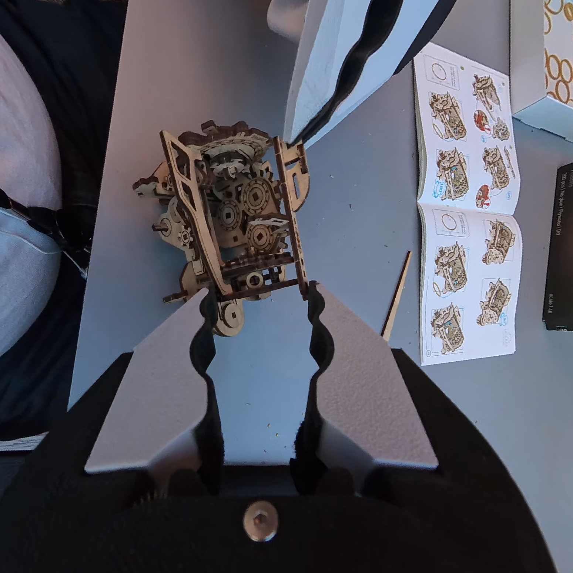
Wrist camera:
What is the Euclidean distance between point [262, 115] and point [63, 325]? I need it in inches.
I get 9.9in.
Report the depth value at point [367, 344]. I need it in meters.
Depth: 0.097m.
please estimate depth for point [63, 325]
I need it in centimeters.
That's 26.2cm.
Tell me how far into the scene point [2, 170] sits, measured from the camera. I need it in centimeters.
17.9cm.
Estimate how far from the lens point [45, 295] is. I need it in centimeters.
The depth is 22.6cm.
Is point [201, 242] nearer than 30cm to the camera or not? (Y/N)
Y
